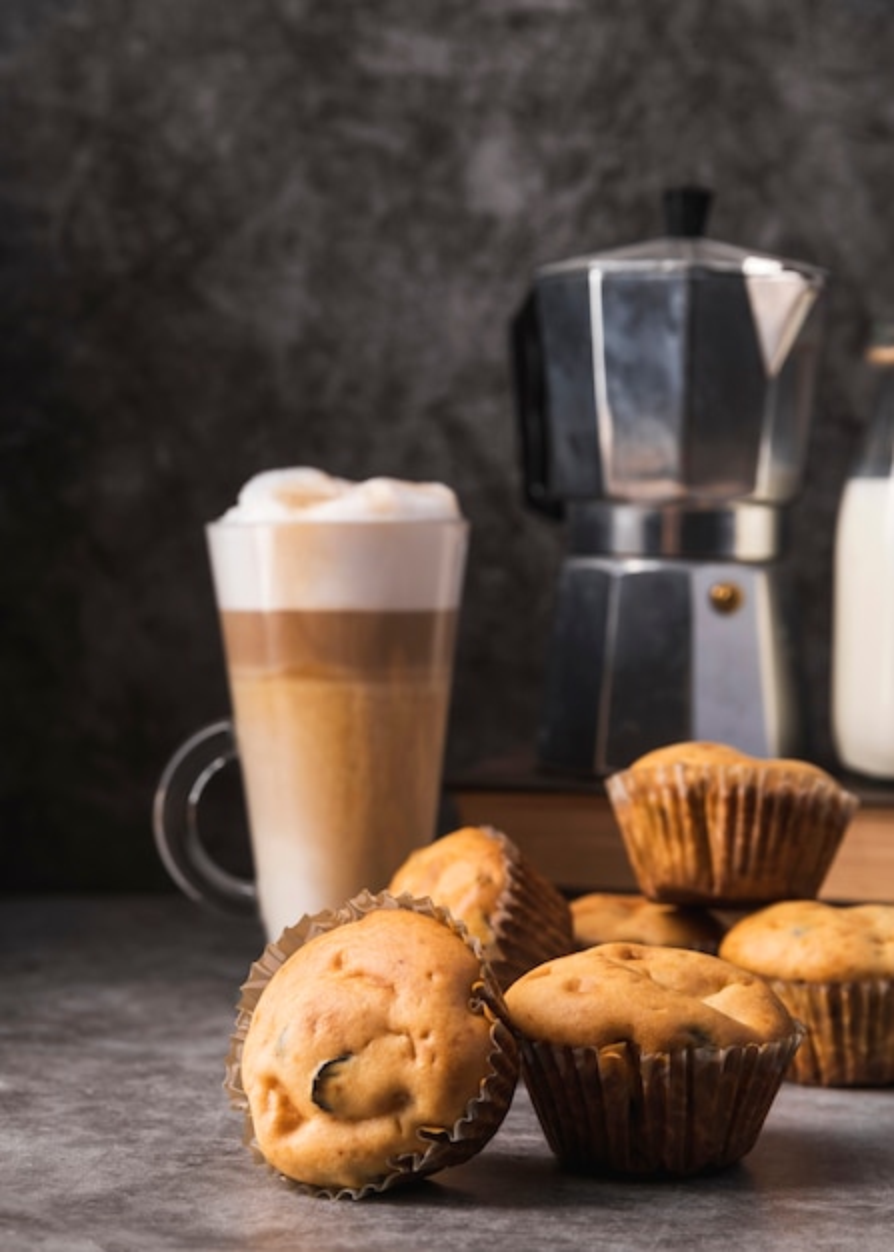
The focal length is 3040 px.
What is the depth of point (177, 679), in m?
1.197
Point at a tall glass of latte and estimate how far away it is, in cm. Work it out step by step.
Position in the image: (327, 689)
Opposite edges: (275, 937), (371, 481)
Apparent size = √((371 - 275)² + (937 - 481)²) = 466 px
Physical size ≈ 15.0 cm
Distance from the camera = focal length × physical size / apparent size = 3040 × 15.0 / 466 = 97.9 cm
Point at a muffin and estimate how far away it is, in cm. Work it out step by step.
Position in the image: (371, 1049)
Opposite edges: (303, 1185), (439, 909)
Apparent size = √((439 - 303)² + (1185 - 909)²) = 308 px
Physical size ≈ 7.6 cm
Distance from the camera = focal length × physical size / apparent size = 3040 × 7.6 / 308 = 75.0 cm
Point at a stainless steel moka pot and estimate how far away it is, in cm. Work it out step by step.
Position in the image: (669, 489)
Opposite edges: (665, 741), (673, 193)
Apparent size = √((673 - 665)² + (741 - 193)²) = 548 px
Physical size ≈ 18.8 cm
Distance from the camera = focal length × physical size / apparent size = 3040 × 18.8 / 548 = 104.3 cm
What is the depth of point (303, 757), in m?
0.980
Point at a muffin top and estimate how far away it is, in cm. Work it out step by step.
Position in the image: (645, 1001)
Opposite edges: (507, 995), (787, 1011)
Apparent size = √((787 - 507)² + (1011 - 995)²) = 280 px
Physical size ≈ 7.1 cm
Distance from the camera = focal length × physical size / apparent size = 3040 × 7.1 / 280 = 77.1 cm
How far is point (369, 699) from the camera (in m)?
0.977
